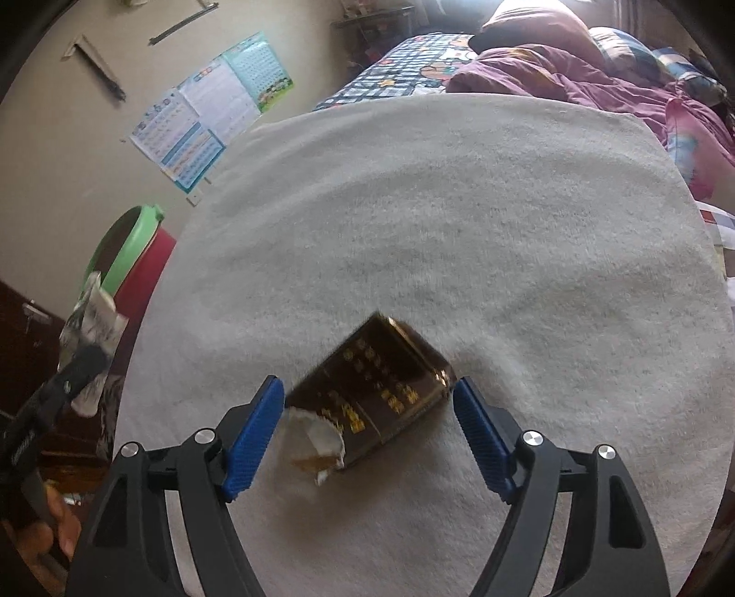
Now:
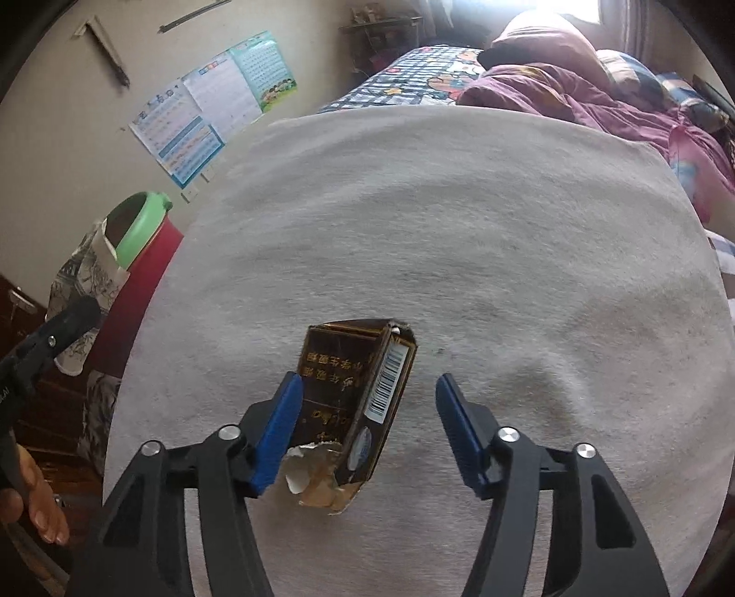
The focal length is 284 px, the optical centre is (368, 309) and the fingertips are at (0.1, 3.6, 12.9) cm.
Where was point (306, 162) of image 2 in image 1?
[283, 163]
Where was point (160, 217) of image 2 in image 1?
[153, 228]
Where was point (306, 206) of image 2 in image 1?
[275, 208]
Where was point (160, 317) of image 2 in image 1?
[156, 317]
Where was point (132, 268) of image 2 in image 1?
[130, 274]
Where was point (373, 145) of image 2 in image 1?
[341, 143]
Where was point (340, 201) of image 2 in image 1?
[301, 201]
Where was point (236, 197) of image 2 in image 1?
[220, 202]
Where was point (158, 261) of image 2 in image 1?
[154, 265]
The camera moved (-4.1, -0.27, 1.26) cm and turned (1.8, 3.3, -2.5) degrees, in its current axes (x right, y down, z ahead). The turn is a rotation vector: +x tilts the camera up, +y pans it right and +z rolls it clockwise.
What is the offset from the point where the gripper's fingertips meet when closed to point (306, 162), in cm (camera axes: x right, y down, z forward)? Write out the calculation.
Match in image 1: (283, 163)
Lens distortion: too large to triangulate
Depth by eye: about 23.7 cm
Right of the camera: about -5.9 cm
Down from the camera: about -13.9 cm
Offset = (right, down, depth) - fingertips = (-5.9, -13.9, 23.7) - (0.1, 3.6, 12.9) = (-6.0, -17.5, 10.8) cm
Would closing now pinch that exact spot? no
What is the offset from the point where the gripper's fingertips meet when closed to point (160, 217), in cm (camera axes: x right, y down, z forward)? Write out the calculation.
Match in image 1: (153, 228)
Lens distortion: too large to triangulate
Depth by eye: about 21.5 cm
Right of the camera: about -20.9 cm
Down from the camera: about -9.2 cm
Offset = (right, down, depth) - fingertips = (-20.9, -9.2, 21.5) - (0.1, 3.6, 12.9) = (-21.0, -12.8, 8.6) cm
Would closing now pinch that exact spot? no
